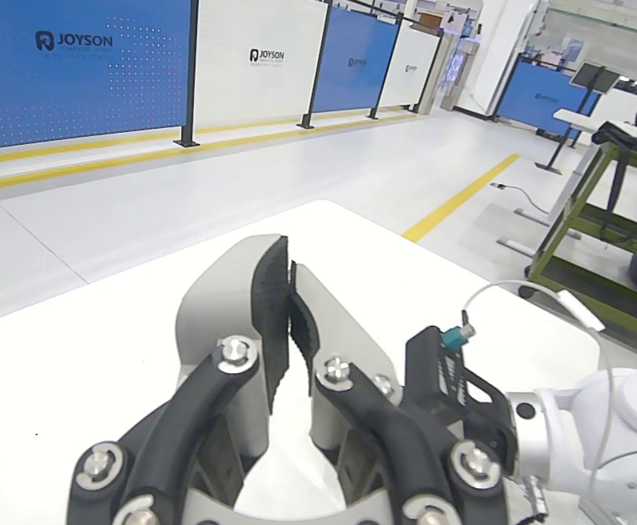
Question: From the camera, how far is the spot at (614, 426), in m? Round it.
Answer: 0.27 meters.

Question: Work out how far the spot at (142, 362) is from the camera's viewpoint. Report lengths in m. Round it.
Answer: 0.41 meters.

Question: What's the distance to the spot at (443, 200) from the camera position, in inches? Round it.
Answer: 111 inches.

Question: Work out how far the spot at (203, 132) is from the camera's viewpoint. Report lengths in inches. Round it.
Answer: 112 inches.

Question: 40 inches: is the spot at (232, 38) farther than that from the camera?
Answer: Yes.

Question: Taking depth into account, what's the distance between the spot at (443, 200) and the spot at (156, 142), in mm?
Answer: 2022 millimeters.

